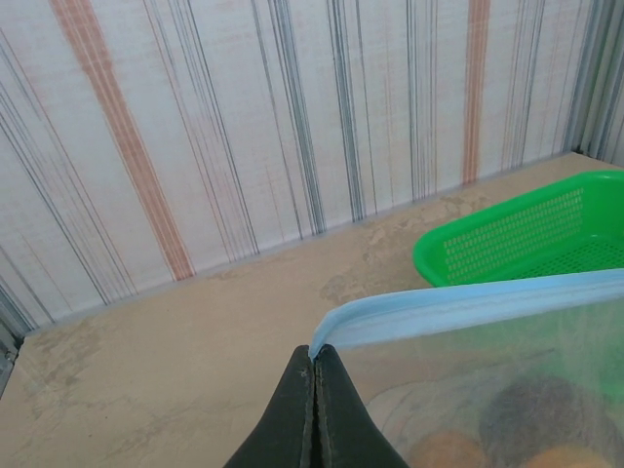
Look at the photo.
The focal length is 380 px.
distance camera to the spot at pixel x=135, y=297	0.657 m.
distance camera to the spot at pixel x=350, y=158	0.698 m.
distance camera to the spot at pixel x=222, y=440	0.401 m.
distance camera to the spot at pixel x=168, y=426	0.424 m.
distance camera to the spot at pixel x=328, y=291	0.572 m.
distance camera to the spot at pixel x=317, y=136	0.658 m.
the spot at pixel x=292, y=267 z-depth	0.638 m.
